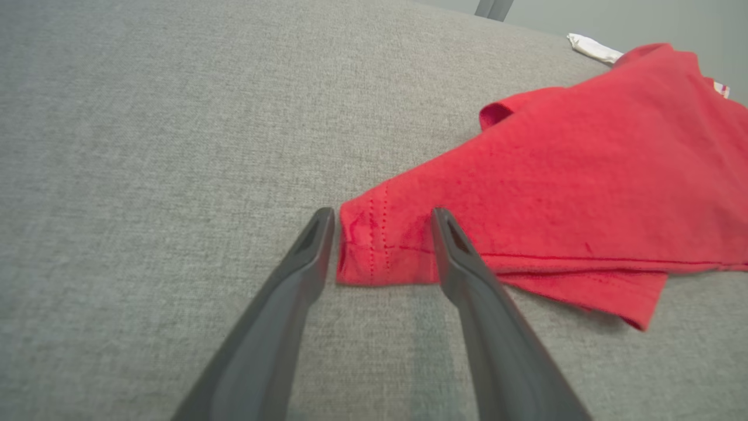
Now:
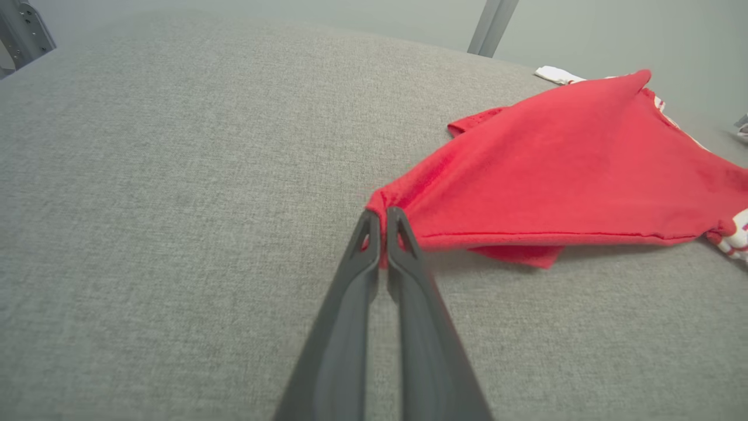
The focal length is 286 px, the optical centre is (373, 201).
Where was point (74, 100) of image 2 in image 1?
out of view
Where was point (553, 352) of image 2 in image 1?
out of view
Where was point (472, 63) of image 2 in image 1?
[487, 31]
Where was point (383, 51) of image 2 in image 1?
[369, 15]
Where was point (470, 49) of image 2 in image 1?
[478, 11]
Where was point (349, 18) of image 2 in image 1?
out of view
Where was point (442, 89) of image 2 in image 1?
[450, 71]
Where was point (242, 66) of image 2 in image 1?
[156, 43]
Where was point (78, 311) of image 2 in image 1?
out of view
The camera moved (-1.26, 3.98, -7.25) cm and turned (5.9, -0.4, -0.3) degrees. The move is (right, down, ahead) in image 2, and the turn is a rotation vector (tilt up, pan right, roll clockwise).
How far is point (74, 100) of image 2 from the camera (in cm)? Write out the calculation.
In image 1: out of view, so can't triangulate
Depth by eye ≈ 18.8 cm
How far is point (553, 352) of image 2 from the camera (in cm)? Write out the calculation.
In image 1: out of view, so can't triangulate
Depth by eye ≈ 13.8 cm
